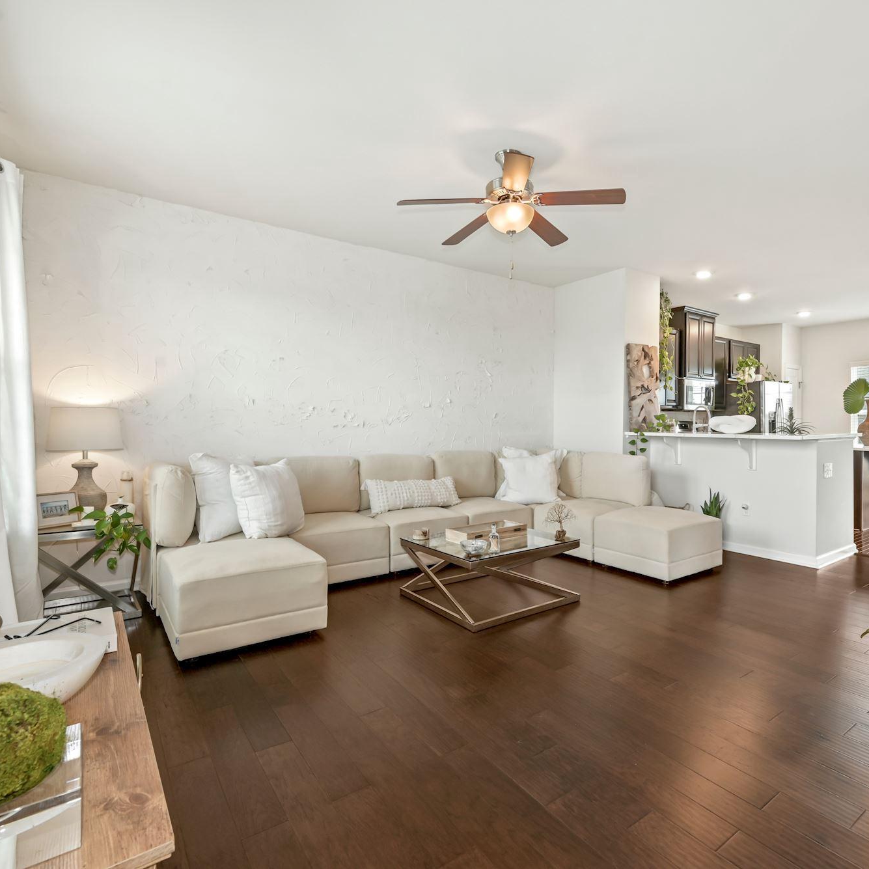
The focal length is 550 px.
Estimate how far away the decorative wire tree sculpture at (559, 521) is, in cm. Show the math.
Edge pixels: (560, 501), (560, 541)
True span ~ 31.6 cm
Span in the image = 541 - 501 = 40 px
Depth = focal length * true span / span in the image = 550 * 31.6 / 40 = 434.5 cm
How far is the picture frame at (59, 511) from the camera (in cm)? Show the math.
Edge pixels: (37, 507), (77, 507)
True span ~ 22.7 cm
Span in the image = 77 - 37 = 40 px
Depth = focal length * true span / span in the image = 550 * 22.7 / 40 = 312.1 cm
